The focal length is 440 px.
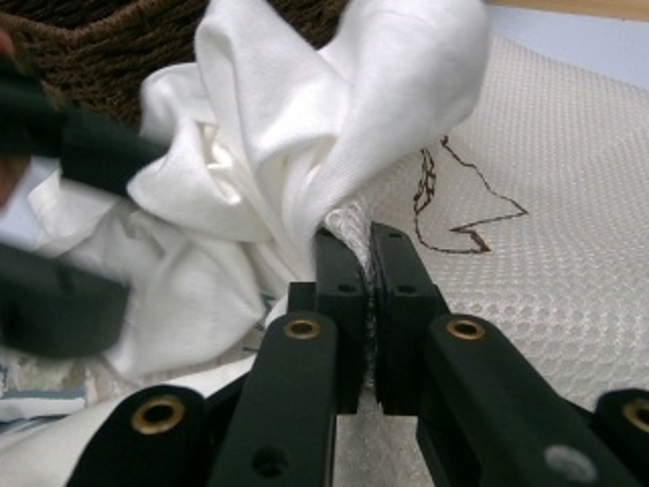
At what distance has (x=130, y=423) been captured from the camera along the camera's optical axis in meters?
0.054

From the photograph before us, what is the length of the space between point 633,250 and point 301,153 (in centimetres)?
15.8

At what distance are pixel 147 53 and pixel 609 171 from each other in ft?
0.786

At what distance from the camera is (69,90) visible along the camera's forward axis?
26.1 cm

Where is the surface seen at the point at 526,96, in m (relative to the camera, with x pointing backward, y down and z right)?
(-0.262, -0.088, 0.120)

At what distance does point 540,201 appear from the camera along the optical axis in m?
0.209

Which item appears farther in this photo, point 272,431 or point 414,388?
point 414,388

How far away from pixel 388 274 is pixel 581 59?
31.3cm

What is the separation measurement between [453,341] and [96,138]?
0.402ft

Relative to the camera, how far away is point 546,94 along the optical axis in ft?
0.859

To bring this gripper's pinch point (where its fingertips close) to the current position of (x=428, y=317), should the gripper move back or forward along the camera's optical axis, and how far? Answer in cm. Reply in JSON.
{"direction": "back", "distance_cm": 3.6}

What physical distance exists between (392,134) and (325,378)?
0.074 meters

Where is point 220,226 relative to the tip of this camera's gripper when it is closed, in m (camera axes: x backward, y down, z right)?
(-0.011, -0.011, -0.037)

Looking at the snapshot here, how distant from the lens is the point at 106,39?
0.672 feet

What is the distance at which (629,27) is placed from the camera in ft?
1.064

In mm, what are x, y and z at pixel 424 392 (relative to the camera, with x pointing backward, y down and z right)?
(-74, 25, 17)

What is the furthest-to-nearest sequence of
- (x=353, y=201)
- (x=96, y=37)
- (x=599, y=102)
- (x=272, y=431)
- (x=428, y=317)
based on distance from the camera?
(x=599, y=102) > (x=96, y=37) > (x=353, y=201) > (x=428, y=317) > (x=272, y=431)

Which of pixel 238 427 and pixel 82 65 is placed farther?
pixel 82 65

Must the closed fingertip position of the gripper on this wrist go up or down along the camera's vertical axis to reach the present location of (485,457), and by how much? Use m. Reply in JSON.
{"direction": "down", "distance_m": 0.019}

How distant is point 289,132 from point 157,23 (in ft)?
0.520

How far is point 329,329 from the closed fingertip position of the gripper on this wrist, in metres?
0.043

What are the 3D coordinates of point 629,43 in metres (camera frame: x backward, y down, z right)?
(-0.310, -0.141, 0.215)

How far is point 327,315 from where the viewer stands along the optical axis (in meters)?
0.079

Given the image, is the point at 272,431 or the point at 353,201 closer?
the point at 272,431

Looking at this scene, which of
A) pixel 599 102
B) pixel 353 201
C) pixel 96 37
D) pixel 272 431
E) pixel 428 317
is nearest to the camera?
pixel 272 431

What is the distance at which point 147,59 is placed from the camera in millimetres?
222

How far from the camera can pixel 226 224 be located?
0.123 meters
